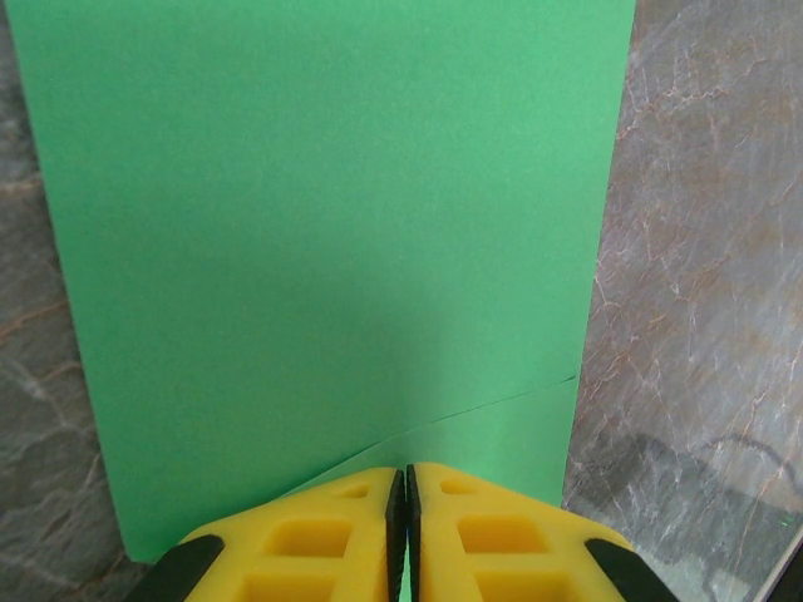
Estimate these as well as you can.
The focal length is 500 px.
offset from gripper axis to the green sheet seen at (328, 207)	1.1 centimeters left and 5.3 centimeters up
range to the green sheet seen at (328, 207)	7.4 centimeters
